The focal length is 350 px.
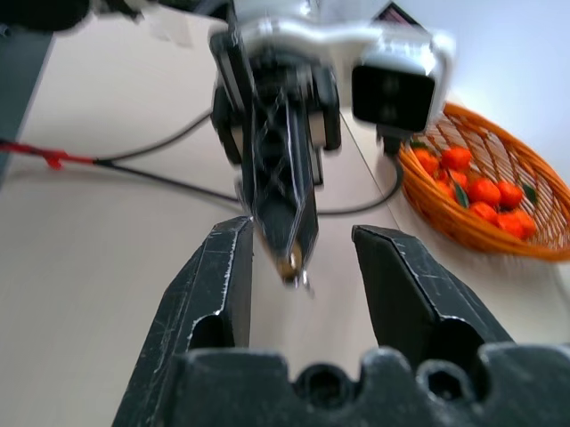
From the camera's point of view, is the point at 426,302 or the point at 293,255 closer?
the point at 426,302

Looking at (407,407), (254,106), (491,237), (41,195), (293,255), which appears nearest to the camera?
(407,407)

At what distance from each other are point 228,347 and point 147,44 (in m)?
0.485

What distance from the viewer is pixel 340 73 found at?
7.20 inches

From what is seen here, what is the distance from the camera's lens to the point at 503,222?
16.35 inches

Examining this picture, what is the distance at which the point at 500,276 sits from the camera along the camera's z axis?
1.386 feet

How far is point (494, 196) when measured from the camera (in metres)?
0.456

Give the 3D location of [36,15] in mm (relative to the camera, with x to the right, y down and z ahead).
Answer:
(-149, -120, 213)

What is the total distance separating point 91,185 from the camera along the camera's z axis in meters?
0.287

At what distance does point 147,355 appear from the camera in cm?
6.3

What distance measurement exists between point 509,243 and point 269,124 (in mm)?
323

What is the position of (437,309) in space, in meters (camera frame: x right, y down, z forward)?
(0.028, 0.018, 0.064)

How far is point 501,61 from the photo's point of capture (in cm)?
72.4

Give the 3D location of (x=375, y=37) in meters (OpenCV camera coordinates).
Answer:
(0.045, -0.084, 0.168)

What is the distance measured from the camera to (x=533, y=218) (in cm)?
47.5

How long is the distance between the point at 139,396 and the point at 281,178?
0.088 metres

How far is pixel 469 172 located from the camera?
52.1 cm

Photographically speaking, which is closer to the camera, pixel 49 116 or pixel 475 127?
pixel 49 116

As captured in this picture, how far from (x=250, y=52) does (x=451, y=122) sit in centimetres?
45.7

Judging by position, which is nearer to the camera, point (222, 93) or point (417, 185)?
point (222, 93)

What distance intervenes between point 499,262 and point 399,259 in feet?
1.447

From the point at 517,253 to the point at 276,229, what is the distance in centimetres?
34.2

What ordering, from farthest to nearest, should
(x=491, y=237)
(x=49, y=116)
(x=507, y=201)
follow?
(x=507, y=201)
(x=491, y=237)
(x=49, y=116)
